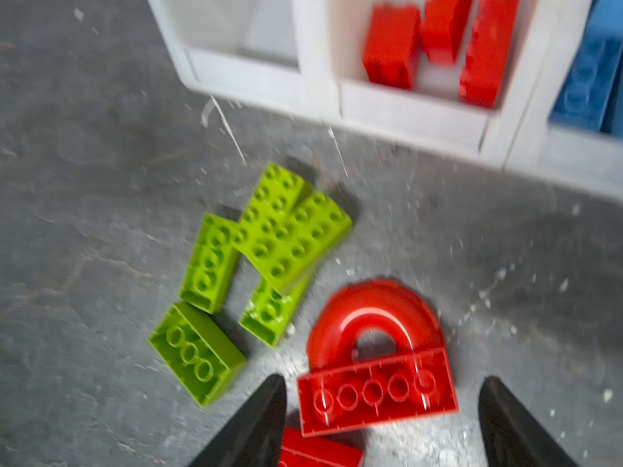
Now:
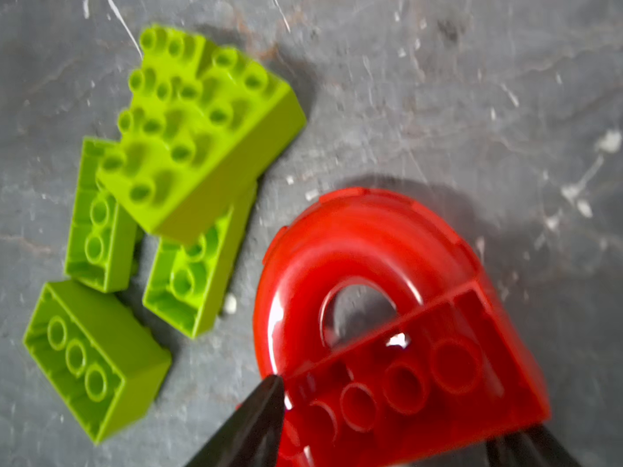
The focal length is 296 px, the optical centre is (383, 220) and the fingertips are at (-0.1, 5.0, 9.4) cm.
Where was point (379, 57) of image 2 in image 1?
[396, 206]
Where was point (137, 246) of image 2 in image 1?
[229, 285]
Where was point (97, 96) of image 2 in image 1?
[207, 180]
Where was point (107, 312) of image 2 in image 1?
[207, 325]
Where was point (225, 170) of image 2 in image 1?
[313, 260]
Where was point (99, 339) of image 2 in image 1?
[210, 343]
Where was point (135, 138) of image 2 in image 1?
[262, 233]
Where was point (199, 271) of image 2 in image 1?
[278, 308]
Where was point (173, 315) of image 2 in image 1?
[258, 333]
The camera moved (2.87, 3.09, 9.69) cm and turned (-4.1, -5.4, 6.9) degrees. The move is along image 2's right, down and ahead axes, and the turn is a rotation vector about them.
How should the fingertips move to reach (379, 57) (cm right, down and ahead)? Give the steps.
In image 1: (396, 206)
Lens distortion: small
With the camera's turn undone = (396, 206) rotated by (4.1, 5.4, -6.9) degrees = (421, 181)
Parallax in y = 181 − 57 = 124 px
Pixels from centre = 181 − 220 = -39 px
Depth = (focal length × move down − pixels from centre × move ahead) ÷ parallax = (296 × 3.09 − (-39) × 9.69) ÷ 124 = (914.64 − (-377.91)) ÷ 124 = 1292.55 ÷ 124 = 10.4 cm
Right of the camera ≈ -0.1 cm
Down from the camera ≈ -5.4 cm
Offset = (right, down, depth) − fingertips = (-0.1, -5.4, 10.4) − (-0.1, 5.0, 9.4) = (0.0, -10.4, 1.0) cm
Between the fingers? no
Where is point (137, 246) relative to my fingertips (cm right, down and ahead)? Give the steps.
In image 1: (229, 285)
Lens distortion: small
With the camera's turn undone = (229, 285) rotated by (4.1, 5.4, -6.9) degrees = (272, 276)
Parallax in x = 272 − 137 = 135 px
Pixels from centre = 272 − 383 = -111 px
Depth = (focal length × move right − pixels from centre × move ahead) ÷ parallax = (296 × 2.87 − (-111) × 9.69) ÷ 135 = (849.52 − (-1075.59)) ÷ 135 = 1925.11 ÷ 135 = 14.3 cm
Right of the camera = (x − centre x) × depth ÷ focal length = (137 − 383) × 14.3 ÷ 296 = -11.9 cm
Down from the camera = (y − centre y) × depth ÷ focal length = (246 − 220) × 14.3 ÷ 296 = 1.3 cm
Offset = (right, down, depth) − fingertips = (-11.9, 1.3, 14.3) − (-0.1, 5.0, 9.4) = (-11.8, -3.7, 4.9) cm
Between the fingers? no
